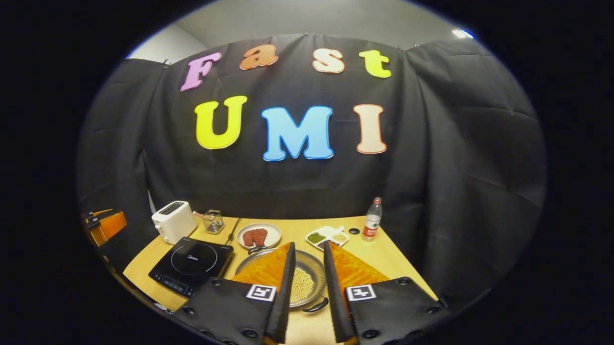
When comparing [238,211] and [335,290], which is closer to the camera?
[335,290]

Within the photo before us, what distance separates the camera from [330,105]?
74.6 centimetres

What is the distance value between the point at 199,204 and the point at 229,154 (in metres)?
0.440

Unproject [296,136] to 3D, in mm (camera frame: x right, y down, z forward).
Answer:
(-54, -202, 767)

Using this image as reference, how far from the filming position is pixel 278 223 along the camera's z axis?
783mm

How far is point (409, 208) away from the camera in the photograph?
81.9 centimetres

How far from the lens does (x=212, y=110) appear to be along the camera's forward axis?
72.2cm

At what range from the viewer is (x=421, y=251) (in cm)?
70.9

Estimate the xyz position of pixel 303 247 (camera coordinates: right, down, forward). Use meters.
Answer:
(-0.015, 0.345, 0.579)

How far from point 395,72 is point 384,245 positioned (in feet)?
3.641

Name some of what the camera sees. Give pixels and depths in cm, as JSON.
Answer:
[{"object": "worktop", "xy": [388, 255], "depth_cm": 46.8}]

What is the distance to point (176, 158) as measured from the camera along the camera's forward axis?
0.752 m

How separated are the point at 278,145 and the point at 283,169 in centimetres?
14.3

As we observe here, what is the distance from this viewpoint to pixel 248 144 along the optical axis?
2.530ft

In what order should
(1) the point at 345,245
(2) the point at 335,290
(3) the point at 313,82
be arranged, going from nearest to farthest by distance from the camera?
(2) the point at 335,290
(1) the point at 345,245
(3) the point at 313,82

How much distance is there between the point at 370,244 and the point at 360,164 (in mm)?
466

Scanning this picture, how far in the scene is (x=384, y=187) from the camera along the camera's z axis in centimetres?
83.4
